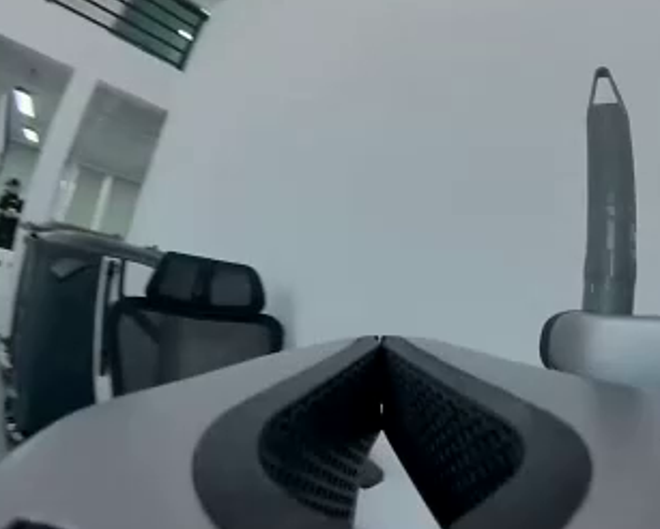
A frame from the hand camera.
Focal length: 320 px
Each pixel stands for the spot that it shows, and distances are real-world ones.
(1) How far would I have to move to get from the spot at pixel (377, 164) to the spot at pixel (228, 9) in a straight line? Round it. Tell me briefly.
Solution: roughly 116 in
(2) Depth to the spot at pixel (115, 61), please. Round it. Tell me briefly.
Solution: About 102 in.
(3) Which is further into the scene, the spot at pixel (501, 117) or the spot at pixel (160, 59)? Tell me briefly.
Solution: The spot at pixel (160, 59), by depth.
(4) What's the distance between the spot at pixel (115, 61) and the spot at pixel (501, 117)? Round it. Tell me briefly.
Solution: roughly 142 in
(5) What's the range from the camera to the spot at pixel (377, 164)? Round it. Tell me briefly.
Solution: 42 in from the camera.
